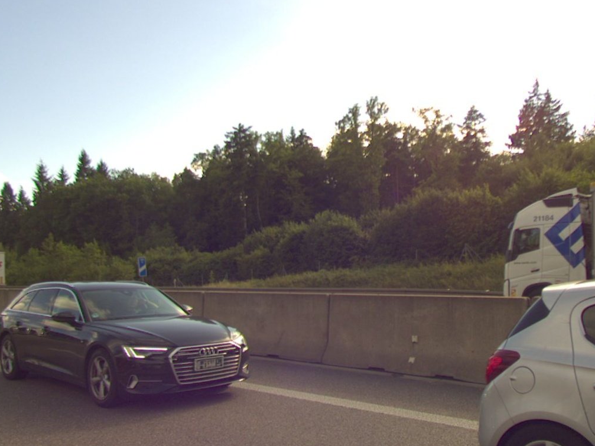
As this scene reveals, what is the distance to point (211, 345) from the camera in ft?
22.7

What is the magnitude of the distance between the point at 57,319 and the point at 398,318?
485 cm

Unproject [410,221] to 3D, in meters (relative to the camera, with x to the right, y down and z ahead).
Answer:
(8.26, -0.07, 42.88)

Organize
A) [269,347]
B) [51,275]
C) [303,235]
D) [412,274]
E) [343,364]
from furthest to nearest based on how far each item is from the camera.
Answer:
[51,275], [303,235], [412,274], [269,347], [343,364]

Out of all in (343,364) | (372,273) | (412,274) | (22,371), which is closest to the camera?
(22,371)

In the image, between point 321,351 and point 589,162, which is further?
point 589,162

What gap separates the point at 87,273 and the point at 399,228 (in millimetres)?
33595

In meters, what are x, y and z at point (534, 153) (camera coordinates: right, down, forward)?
(26.24, -7.48, 65.24)

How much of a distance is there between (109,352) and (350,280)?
3050 cm

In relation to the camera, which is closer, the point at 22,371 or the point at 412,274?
the point at 22,371

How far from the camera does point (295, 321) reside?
34.5 ft

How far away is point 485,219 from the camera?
1521 inches

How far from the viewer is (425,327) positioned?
869 cm

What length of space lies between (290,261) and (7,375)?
4442cm

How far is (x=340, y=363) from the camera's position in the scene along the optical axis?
9511 mm

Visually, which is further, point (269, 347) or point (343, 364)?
point (269, 347)

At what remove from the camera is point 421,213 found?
41870 millimetres

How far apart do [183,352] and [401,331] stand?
12.3 feet

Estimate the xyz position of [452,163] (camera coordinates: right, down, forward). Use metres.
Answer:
(18.84, -6.90, 71.56)

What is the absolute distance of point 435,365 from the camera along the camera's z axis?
8380mm

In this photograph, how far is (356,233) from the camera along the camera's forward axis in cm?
4709

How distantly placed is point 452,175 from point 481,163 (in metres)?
12.5

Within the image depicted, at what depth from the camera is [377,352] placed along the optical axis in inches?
361
